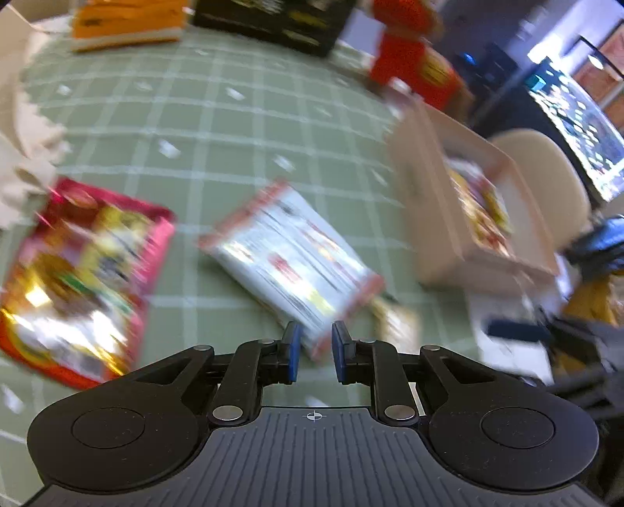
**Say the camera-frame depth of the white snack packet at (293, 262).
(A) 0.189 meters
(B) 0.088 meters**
A

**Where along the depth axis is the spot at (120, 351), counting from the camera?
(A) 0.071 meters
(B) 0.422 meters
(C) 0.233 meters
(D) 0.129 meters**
D

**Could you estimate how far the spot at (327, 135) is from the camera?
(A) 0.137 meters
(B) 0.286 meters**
B

